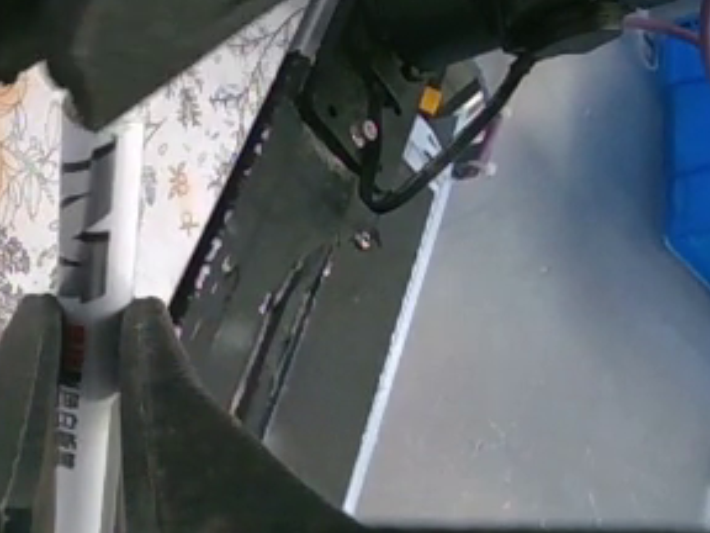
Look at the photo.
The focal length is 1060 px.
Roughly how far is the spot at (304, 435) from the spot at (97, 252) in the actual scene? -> 35.7 centimetres
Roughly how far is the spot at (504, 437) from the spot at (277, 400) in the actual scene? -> 18.9 centimetres
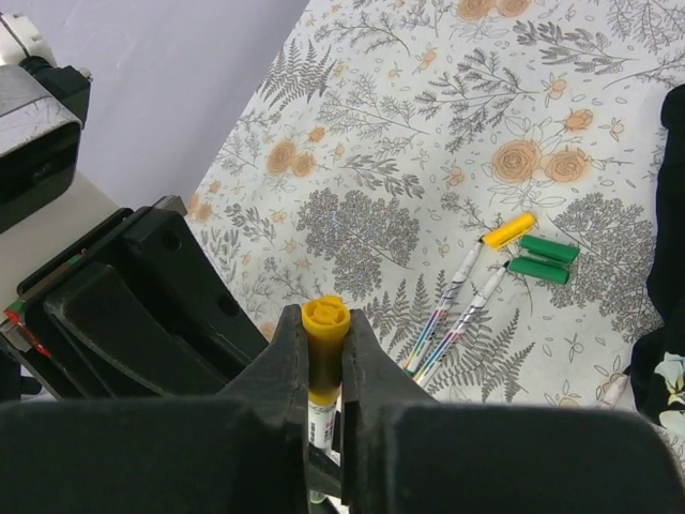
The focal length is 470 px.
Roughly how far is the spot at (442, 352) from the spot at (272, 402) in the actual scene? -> 32.3 centimetres
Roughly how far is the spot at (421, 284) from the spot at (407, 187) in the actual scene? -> 9.8 centimetres
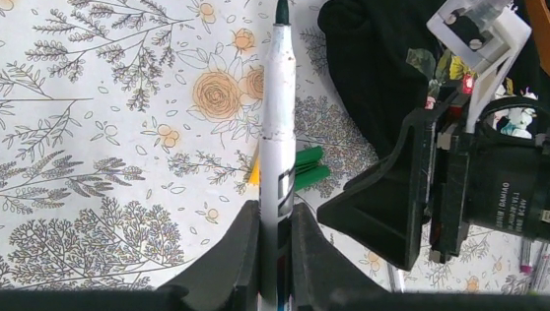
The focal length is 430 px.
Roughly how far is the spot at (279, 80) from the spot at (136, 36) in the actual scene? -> 24.2 centimetres
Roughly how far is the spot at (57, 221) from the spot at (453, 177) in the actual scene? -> 24.5 centimetres
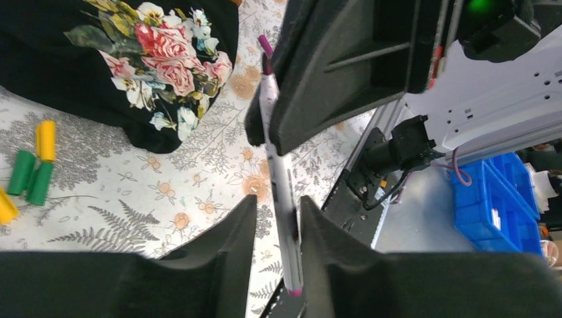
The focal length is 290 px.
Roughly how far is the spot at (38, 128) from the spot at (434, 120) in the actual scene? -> 53.2 centimetres
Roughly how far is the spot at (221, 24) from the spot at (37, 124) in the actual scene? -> 27.8 centimetres
